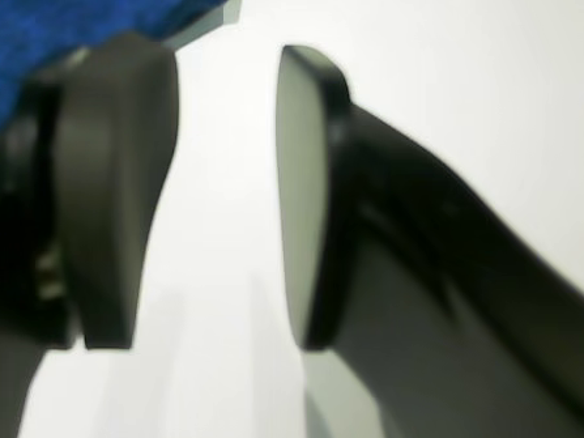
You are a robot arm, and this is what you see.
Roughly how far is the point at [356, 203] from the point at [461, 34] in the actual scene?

The distance is about 112 mm.

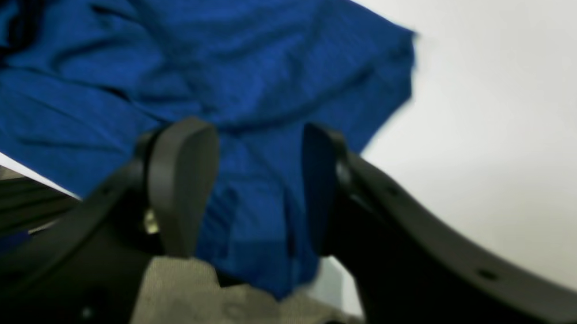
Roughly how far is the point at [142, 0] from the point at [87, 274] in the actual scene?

The distance is about 220 mm.

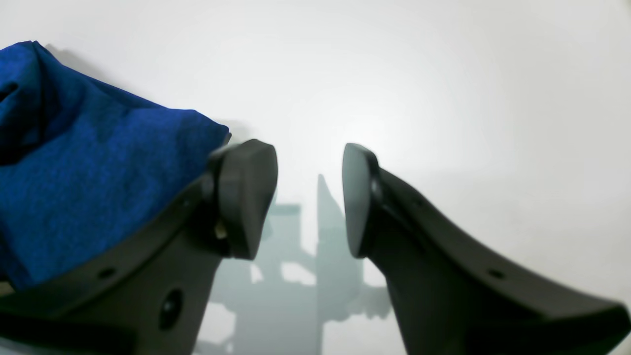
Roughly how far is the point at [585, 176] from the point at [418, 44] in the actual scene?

The distance is about 140 mm.

